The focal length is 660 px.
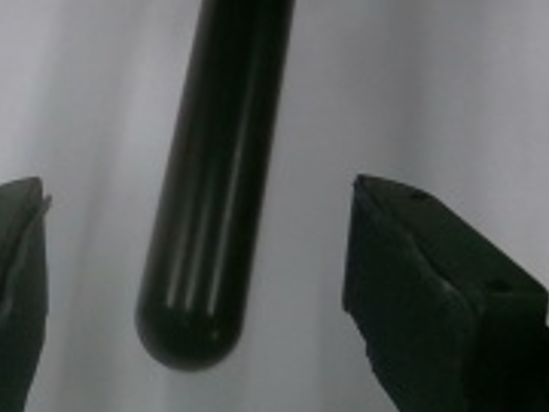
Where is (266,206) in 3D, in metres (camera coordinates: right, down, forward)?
(-0.003, 0.000, 0.159)

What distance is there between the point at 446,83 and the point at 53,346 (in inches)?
4.63

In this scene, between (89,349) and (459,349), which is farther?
(89,349)

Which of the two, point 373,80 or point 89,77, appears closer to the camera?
point 89,77

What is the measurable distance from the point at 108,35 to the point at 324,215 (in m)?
0.07

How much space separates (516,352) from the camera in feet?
0.25

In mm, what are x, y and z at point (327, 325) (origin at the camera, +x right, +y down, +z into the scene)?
(11, 27, 157)

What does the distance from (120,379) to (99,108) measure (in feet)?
0.20

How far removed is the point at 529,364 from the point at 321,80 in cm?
10.6

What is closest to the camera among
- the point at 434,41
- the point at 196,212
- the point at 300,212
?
the point at 196,212

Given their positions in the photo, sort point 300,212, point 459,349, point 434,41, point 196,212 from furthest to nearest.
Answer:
point 434,41 → point 300,212 → point 196,212 → point 459,349

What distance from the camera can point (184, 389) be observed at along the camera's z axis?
144 mm

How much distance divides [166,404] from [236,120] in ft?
0.23

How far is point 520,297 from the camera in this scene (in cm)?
7.7

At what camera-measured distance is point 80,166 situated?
0.15m

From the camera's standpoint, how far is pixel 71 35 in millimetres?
154

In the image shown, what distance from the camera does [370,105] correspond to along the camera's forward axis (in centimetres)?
17.3

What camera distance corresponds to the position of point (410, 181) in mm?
171

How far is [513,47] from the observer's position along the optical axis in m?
0.19

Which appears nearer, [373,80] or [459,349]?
[459,349]

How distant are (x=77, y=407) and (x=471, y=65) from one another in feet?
0.43

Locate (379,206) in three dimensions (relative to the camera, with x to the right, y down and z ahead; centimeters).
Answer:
(1.4, 0.0, 9.7)

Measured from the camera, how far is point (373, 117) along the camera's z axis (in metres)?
0.17
